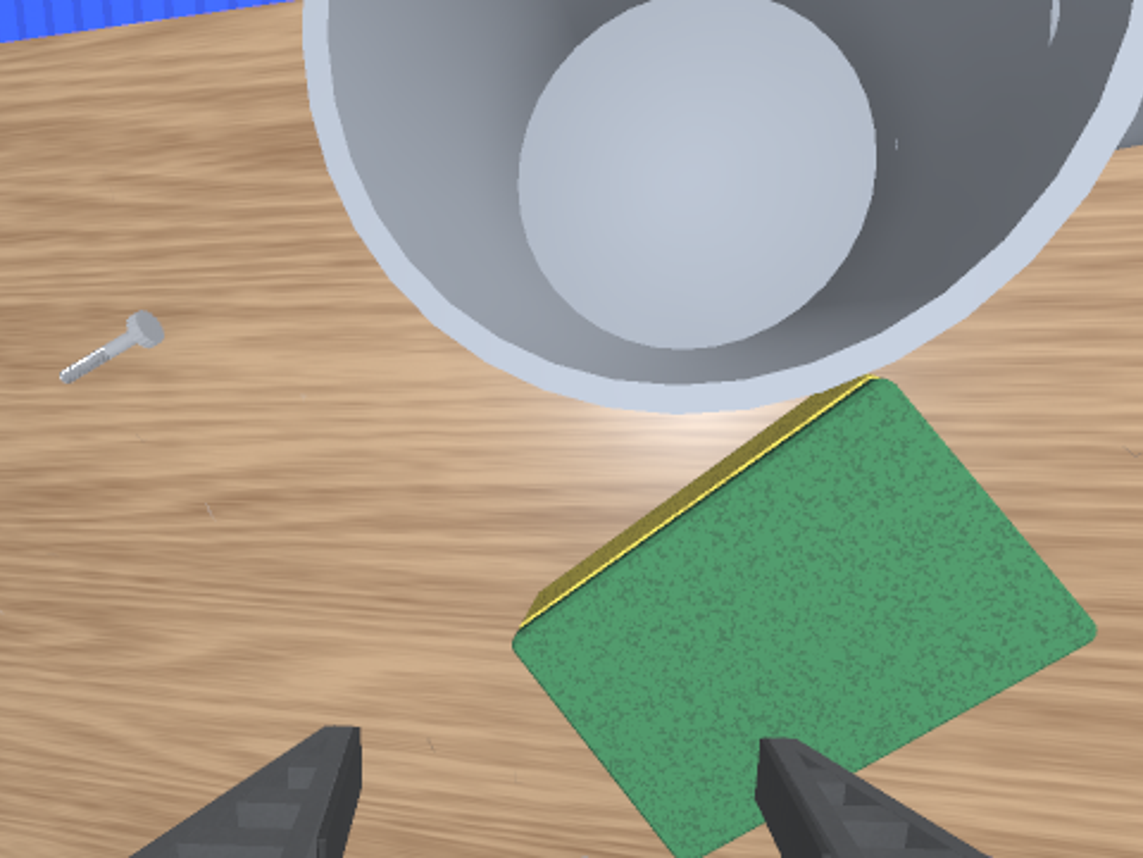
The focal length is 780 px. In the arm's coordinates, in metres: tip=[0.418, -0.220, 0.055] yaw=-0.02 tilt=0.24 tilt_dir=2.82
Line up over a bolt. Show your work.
Bolt: pixel (120, 344)
Where the gripper would land: (583, 677)
Offset right in the picture ≈ -0.128 m
Offset up in the picture ≈ 0.064 m
Picture right, in the arm's axes = (cos(yaw), sin(yaw)) = (cos(-0.02), sin(-0.02)) = (1.000, -0.020)
Picture up, in the arm's axes = (-sin(yaw), cos(yaw)) = (0.020, 1.000)
Move = offset right × picture right + offset up × picture up = -0.128 × (1.000, -0.020) + 0.064 × (0.020, 1.000) = (-0.127, 0.067) m
Goal = tip + move = (0.418, -0.220) + (-0.127, 0.067) = (0.291, -0.153) m
Distance to move = √((-0.127)² + 0.067²) = 0.144 m
Lined up already (within 0.02 m)? 0.144 ≥ 0.02, so no
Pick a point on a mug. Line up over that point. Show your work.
Mug: pixel (734, 170)
Where the gripper would land: (583, 677)
Offset right in the picture ≈ 0.025 m
Offset up in the picture ≈ 0.106 m
Picture right, in the arm's axes = (cos(yaw), sin(yaw)) = (cos(-0.02), sin(-0.02)) = (1.000, -0.020)
Picture up, in the arm's axes = (-sin(yaw), cos(yaw)) = (0.020, 1.000)
Move = offset right × picture right + offset up × picture up = 0.025 × (1.000, -0.020) + 0.106 × (0.020, 1.000) = (0.027, 0.105) m
Goal = tip + move = (0.418, -0.220) + (0.027, 0.105) = (0.445, -0.115) m
Distance to move = √(0.027² + 0.105²) = 0.108 m
Lined up already (within 0.02 m)? 0.108 ≥ 0.02, so no
